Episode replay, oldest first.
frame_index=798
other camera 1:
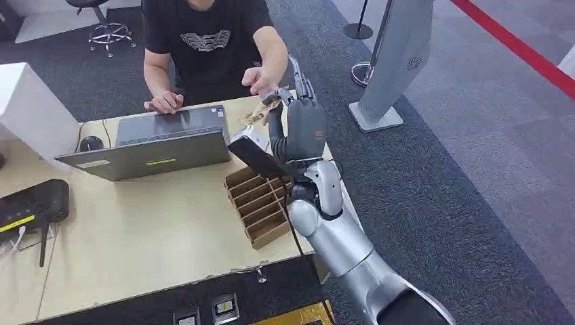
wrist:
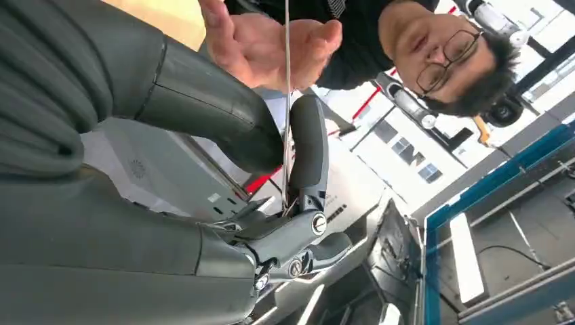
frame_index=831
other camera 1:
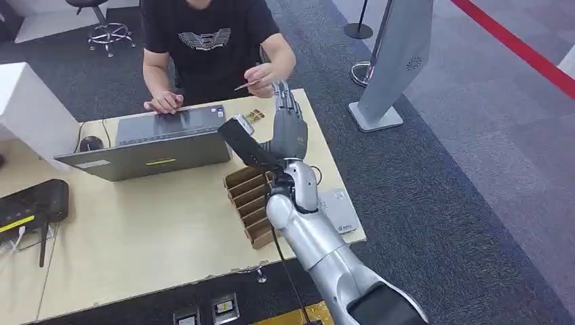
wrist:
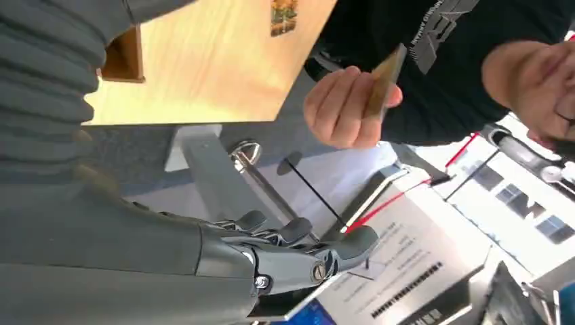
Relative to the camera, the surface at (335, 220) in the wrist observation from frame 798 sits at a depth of 18.1 feet.
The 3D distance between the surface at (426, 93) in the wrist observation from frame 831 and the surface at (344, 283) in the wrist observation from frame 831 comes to 18.4 feet.
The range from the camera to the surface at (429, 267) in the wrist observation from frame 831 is 15.5 feet.
